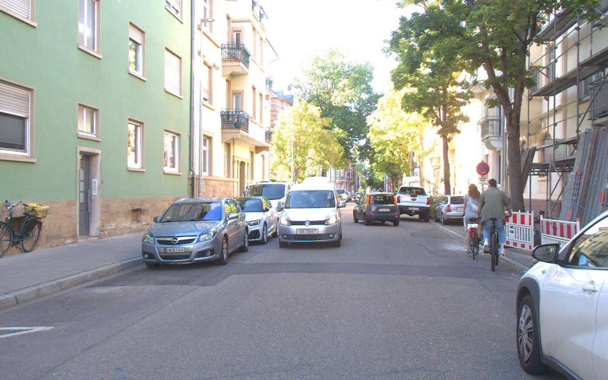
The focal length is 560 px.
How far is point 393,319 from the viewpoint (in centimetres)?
672

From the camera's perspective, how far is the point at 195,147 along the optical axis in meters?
24.6

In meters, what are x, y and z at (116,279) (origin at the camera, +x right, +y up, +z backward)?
(-3.59, -1.63, -10.62)

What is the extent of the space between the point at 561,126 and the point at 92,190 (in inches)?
670

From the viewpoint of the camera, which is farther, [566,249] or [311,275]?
[311,275]

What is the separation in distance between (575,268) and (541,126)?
2152cm

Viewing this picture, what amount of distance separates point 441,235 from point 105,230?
11.9 metres

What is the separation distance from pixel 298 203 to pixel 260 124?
655 inches

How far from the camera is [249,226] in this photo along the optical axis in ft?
49.7

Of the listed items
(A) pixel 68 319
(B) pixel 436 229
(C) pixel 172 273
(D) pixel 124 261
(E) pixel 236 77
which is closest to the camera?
(A) pixel 68 319

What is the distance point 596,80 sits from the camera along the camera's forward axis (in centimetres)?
1627

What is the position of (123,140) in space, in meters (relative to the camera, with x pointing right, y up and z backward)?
(-5.67, 1.47, -17.42)

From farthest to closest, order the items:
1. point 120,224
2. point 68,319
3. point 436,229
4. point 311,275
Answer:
point 436,229 > point 120,224 > point 311,275 > point 68,319

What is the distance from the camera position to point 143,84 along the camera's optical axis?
18949 millimetres

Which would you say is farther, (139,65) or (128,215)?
(139,65)

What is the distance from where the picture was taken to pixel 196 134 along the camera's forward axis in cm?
2462

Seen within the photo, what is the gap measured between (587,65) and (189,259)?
1273 centimetres

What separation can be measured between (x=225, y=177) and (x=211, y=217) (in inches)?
689

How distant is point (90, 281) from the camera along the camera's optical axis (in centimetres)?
1025

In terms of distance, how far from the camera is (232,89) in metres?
31.0

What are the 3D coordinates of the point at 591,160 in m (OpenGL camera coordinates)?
(6.83, 0.67, -13.22)

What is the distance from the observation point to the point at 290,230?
50.7 ft

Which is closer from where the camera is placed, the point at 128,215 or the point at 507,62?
the point at 128,215
